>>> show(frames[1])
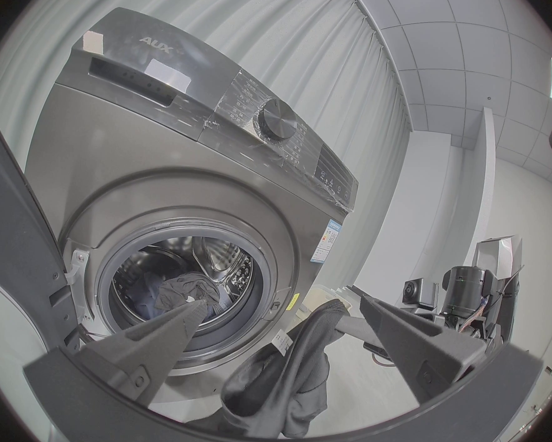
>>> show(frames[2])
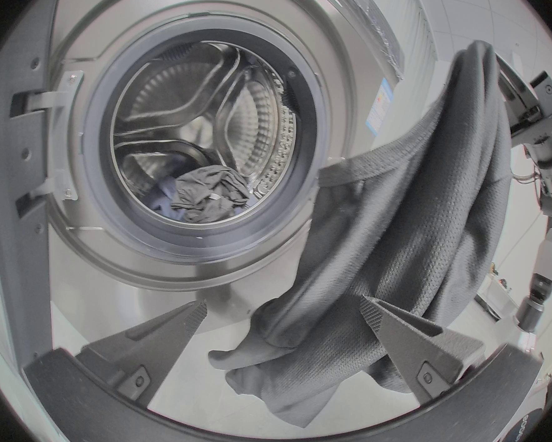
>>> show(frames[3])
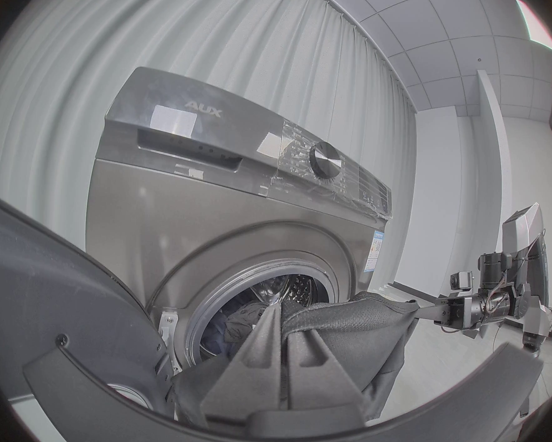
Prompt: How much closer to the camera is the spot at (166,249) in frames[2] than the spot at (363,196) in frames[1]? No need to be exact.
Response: 1.3 metres

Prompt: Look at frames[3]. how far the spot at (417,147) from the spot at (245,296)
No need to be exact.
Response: 3.1 metres

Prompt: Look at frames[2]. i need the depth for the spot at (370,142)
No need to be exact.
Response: 0.3 metres

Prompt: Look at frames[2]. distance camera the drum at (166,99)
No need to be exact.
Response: 0.3 metres

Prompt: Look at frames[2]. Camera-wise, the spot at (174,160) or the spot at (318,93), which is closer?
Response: the spot at (318,93)

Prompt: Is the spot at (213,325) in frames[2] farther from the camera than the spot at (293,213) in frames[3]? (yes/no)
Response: yes

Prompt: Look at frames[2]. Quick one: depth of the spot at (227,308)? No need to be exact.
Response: 0.4 metres

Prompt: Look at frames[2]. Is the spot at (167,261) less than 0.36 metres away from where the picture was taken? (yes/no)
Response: yes

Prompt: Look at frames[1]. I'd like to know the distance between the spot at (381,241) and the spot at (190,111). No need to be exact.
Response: 2.7 metres

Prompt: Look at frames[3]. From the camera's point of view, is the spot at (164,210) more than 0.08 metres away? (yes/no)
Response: yes

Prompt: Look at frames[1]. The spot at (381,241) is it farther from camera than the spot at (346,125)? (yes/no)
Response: yes

